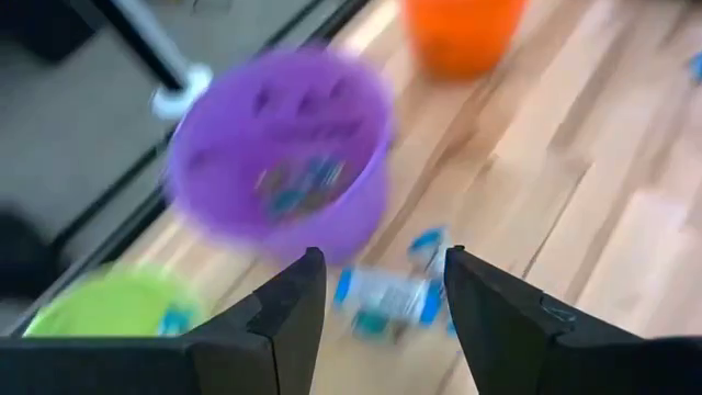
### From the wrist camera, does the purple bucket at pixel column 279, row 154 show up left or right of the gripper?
left

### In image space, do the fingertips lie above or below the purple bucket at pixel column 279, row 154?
below

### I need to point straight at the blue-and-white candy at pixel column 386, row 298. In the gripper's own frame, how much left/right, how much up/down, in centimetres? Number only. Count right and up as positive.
1.8, -13.7

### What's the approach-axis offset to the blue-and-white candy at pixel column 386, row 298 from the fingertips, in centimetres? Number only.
17.4

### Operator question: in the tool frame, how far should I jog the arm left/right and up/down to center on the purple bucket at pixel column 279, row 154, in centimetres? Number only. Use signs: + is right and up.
-9.3, -2.9

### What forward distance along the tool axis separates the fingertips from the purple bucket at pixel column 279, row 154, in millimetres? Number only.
286

